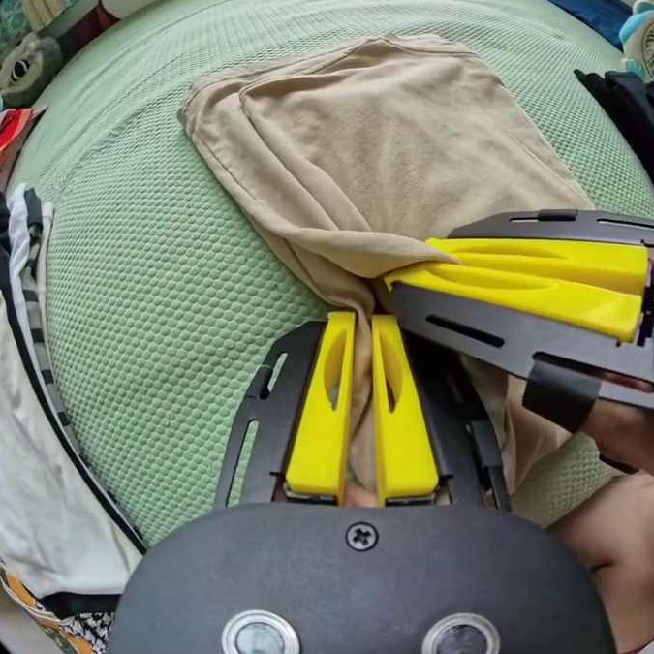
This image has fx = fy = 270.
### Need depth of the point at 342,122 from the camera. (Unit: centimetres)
17.6 cm

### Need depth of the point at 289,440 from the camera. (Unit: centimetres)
7.4 cm

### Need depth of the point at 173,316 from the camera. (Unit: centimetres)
17.8 cm

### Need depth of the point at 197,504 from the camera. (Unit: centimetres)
16.5 cm

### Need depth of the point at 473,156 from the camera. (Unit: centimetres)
16.3 cm

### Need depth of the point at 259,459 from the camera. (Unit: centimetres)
6.9 cm

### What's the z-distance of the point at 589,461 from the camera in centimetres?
13.2 cm

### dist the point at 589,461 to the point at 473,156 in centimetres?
25.9 cm

